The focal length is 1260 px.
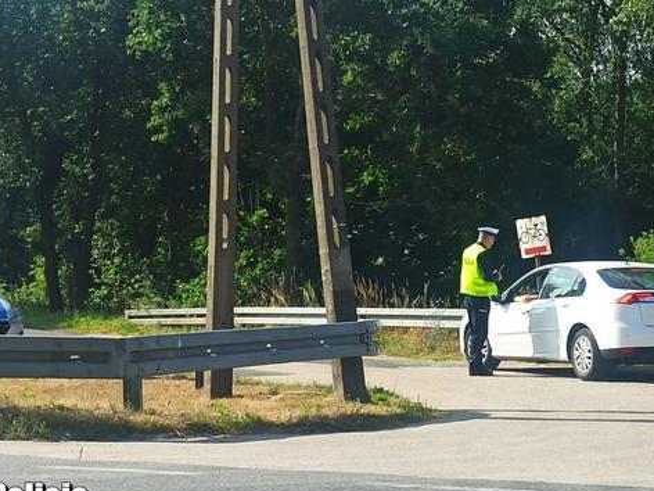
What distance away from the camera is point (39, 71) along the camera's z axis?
129ft

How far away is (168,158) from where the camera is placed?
135 feet

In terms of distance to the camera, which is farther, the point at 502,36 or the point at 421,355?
the point at 502,36

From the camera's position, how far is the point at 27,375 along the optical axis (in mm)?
12758

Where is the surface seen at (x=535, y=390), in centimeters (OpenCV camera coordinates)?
(253, 176, 1541)

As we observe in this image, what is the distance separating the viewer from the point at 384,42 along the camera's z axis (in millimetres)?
31918

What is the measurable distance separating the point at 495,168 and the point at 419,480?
25.7m

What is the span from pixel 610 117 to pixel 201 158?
16682 mm

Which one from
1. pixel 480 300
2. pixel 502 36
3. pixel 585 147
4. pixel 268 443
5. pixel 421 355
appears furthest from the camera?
pixel 585 147

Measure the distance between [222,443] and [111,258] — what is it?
33.4m

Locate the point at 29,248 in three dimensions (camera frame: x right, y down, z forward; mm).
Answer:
(-12165, 142, 51386)

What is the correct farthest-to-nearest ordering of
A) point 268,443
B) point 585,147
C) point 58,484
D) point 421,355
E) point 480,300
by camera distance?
point 585,147 > point 421,355 > point 480,300 > point 268,443 > point 58,484

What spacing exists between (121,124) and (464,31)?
527 inches

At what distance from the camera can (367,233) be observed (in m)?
37.4

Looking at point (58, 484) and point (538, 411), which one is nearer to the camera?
point (58, 484)

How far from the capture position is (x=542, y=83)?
3575 cm

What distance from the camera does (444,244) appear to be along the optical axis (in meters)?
36.0

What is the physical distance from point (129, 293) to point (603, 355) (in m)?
27.0

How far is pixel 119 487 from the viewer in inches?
344

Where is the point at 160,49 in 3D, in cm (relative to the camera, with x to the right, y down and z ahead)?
(-450, -528, 3387)

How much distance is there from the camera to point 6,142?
4104 centimetres

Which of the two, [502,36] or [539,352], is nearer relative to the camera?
[539,352]

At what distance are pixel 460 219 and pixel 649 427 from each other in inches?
863
